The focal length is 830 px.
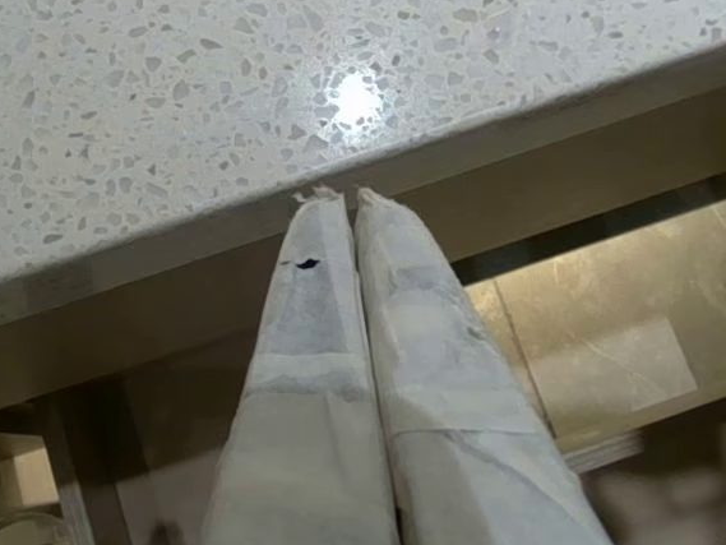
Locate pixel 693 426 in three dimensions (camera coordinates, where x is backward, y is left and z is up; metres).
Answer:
(-0.782, -0.295, -0.140)

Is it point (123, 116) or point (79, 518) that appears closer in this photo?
point (123, 116)

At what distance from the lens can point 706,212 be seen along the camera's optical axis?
2.823 ft

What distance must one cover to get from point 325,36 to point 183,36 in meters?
0.04

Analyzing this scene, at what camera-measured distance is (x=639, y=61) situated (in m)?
0.21

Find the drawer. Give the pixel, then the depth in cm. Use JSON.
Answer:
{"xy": [648, 326], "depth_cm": 83.0}

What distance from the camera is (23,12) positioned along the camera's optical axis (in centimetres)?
19.7

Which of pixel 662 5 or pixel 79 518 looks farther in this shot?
pixel 79 518

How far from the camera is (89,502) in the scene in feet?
2.05

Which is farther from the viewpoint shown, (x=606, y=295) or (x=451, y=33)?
(x=606, y=295)

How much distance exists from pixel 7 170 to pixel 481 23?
0.12 meters

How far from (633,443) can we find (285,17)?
586 mm

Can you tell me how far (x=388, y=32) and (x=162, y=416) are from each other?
59.8cm

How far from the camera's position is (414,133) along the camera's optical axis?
7.67 inches

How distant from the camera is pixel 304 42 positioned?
0.653 feet

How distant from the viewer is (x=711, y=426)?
2.570 feet

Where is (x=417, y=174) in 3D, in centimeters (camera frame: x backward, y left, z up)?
(-20.9, -1.3, 2.5)

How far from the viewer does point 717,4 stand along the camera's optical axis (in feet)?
0.70
